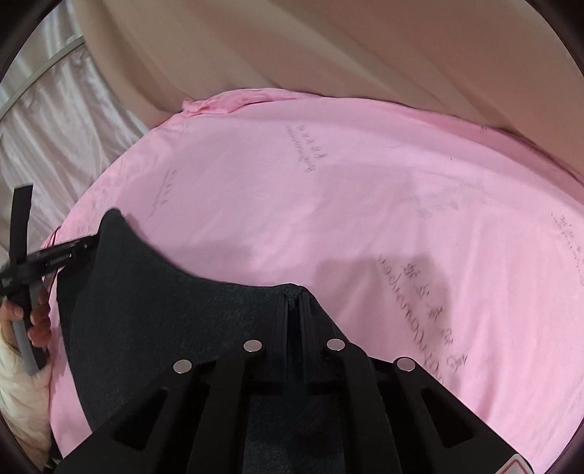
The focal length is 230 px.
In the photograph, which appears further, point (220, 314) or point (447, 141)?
point (447, 141)

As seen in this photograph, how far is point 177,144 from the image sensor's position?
0.38m

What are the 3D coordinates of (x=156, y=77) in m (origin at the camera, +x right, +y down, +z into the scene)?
(-0.326, -0.419, 0.375)

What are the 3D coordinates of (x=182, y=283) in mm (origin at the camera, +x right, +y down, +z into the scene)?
(-88, 32, 175)

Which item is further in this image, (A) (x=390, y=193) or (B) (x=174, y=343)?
(A) (x=390, y=193)

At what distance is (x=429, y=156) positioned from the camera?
0.628ft

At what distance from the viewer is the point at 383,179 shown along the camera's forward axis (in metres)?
0.19

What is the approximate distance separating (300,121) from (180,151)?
0.22m

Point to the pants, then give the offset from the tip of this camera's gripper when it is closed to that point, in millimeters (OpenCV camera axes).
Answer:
[164, 309], offset (-102, 17, 32)

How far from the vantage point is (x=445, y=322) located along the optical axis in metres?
0.11

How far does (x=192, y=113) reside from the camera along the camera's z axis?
0.47 meters

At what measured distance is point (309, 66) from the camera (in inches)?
9.50

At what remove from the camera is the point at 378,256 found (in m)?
0.15

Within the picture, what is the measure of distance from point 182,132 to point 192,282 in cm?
41.0

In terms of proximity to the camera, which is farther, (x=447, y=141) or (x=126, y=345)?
(x=447, y=141)

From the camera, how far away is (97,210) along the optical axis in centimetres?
33.7

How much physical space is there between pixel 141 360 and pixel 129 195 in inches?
11.55

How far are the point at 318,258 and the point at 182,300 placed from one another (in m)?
0.11
